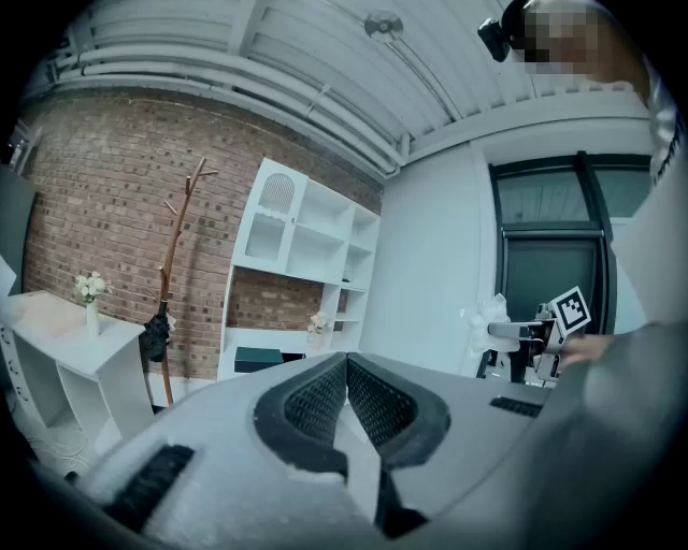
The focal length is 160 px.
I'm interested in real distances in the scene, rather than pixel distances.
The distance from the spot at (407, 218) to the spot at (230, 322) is one hundred seventy-nine centimetres.
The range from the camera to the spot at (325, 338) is one hundred fifteen centimetres.
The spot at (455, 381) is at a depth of six centimetres.
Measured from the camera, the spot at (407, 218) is one hundred fifty-two centimetres away.
